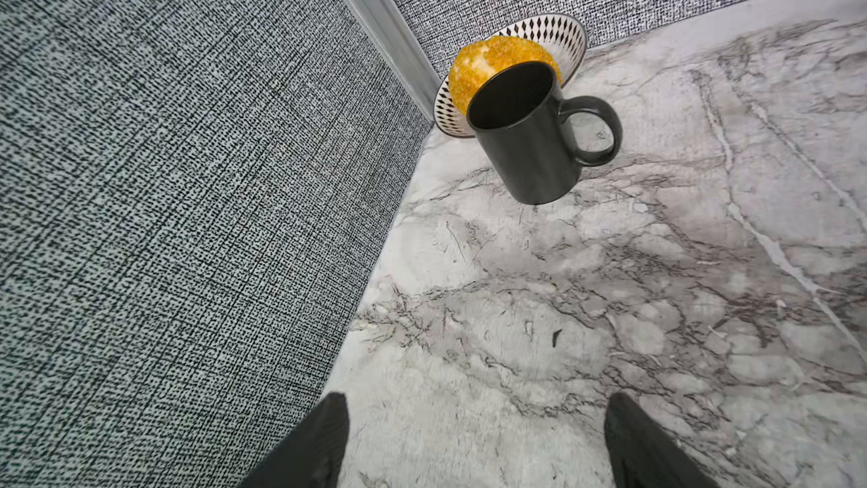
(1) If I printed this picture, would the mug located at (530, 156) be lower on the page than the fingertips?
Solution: No.
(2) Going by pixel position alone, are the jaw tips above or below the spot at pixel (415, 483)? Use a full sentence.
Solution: In the image, the jaw tips are above the spot at pixel (415, 483).
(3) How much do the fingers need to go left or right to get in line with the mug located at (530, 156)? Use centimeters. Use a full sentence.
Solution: To be in line with the mug located at (530, 156), the fingertips should slide 5.1cm right.
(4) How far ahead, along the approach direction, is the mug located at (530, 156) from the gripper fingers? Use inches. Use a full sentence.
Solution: Depth-wise, along the approach, the mug located at (530, 156) lies in front of the fingers by 8.4in.
